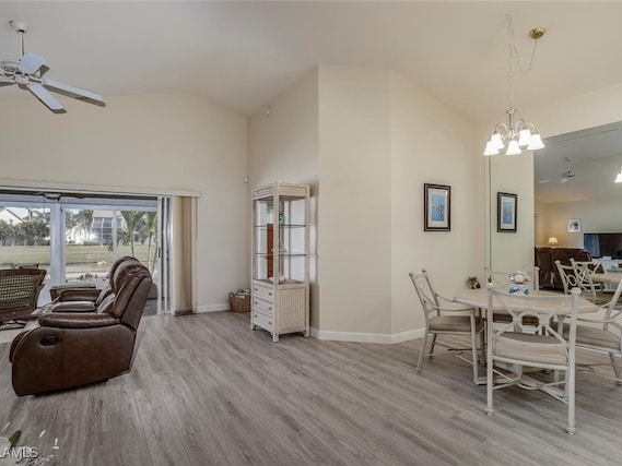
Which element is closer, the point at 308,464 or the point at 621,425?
the point at 308,464

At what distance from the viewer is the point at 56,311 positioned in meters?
3.83

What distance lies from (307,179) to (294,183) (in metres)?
0.22

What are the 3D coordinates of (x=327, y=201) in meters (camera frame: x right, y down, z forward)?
(0.21, -0.40, 4.42)

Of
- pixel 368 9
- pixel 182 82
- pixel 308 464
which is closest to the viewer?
pixel 308 464

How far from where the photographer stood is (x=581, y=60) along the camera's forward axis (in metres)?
3.53

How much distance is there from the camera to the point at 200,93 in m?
5.94

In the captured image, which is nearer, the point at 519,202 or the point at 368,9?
the point at 368,9

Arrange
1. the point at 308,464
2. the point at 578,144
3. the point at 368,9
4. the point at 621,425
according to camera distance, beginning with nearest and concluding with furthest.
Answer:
1. the point at 308,464
2. the point at 621,425
3. the point at 368,9
4. the point at 578,144

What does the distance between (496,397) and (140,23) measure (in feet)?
15.7

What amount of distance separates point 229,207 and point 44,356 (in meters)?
3.91

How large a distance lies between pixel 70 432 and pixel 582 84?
5.70m

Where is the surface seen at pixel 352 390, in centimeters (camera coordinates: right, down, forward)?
(35, 133, 298)

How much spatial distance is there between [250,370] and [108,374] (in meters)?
1.24

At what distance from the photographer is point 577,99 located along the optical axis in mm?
4122

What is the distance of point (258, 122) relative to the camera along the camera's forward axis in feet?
20.4

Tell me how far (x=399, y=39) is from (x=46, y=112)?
499 cm

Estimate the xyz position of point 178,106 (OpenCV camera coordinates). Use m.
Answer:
(-2.23, -2.14, 5.98)

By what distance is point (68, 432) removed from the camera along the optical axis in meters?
2.35

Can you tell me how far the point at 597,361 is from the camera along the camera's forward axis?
3.61 meters

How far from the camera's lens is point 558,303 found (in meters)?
2.55

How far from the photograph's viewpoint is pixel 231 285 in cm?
644
